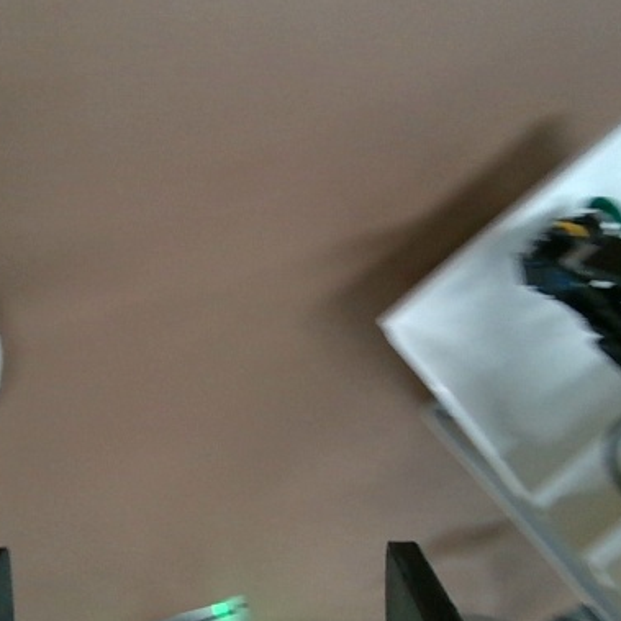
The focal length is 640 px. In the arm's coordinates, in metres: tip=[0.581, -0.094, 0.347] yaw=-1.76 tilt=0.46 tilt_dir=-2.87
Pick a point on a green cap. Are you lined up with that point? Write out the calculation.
Green cap: pixel (605, 208)
Spot straight below the gripper: (123, 181)
Error right in the picture ≈ 0.353 m
Error up in the picture ≈ -0.026 m
Picture right, in the arm's axes = (cos(yaw), sin(yaw)) = (cos(-1.76), sin(-1.76)) = (-0.188, -0.982)
Picture up, in the arm's axes = (-sin(yaw), cos(yaw)) = (0.982, -0.188)
Move = error right * picture right + error up * picture up = 0.353 * (-0.188, -0.982) + (-0.026) * (0.982, -0.188) = (-0.092, -0.342) m
New position = tip + move = (0.581, -0.094) + (-0.092, -0.342) = (0.489, -0.436) m
Distance to move = sqrt((-0.092)^2 + (-0.342)^2) = 0.354 m
Lined up (within 0.02 m)? 0.354 >= 0.02, so no
